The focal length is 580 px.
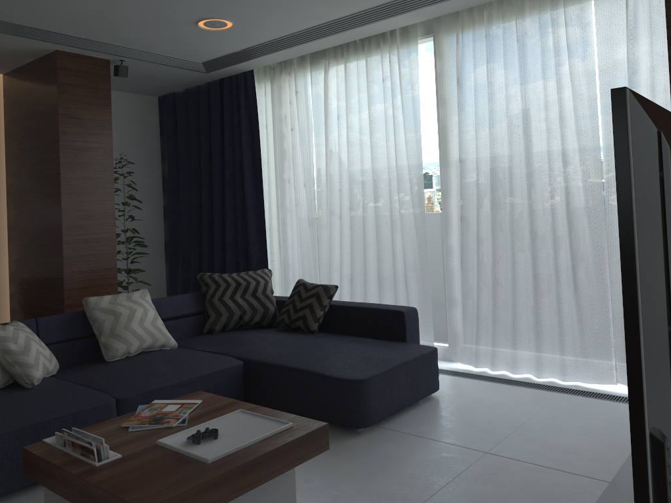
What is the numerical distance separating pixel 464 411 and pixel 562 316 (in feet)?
3.14

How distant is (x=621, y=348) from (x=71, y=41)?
437 cm

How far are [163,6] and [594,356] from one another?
3.53 meters

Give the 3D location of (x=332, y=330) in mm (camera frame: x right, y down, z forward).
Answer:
(-24, 564, 4252)

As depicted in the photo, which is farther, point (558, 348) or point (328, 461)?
point (558, 348)

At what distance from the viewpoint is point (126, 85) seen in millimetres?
5752

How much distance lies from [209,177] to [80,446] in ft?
13.5

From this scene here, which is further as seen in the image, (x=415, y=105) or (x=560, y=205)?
(x=415, y=105)

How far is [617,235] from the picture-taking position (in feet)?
11.6

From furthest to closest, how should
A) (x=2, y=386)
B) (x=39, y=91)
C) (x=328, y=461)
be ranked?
(x=39, y=91), (x=2, y=386), (x=328, y=461)

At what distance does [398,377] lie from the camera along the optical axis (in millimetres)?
3319

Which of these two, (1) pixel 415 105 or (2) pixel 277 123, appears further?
(2) pixel 277 123

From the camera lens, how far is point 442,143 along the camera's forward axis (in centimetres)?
422

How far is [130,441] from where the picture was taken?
2.22 meters

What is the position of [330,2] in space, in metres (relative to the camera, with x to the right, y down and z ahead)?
(-0.03, -1.64, 3.72)

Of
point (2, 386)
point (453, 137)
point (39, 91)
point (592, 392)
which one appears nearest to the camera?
point (2, 386)

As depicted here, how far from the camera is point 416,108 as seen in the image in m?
4.38

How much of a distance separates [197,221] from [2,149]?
1.91 meters

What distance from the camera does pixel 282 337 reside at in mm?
3951

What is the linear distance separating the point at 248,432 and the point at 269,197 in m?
3.46

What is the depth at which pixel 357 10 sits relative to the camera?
3.88 meters

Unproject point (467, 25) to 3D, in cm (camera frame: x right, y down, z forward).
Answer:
(94, -162, 403)

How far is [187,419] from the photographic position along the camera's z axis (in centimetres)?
242
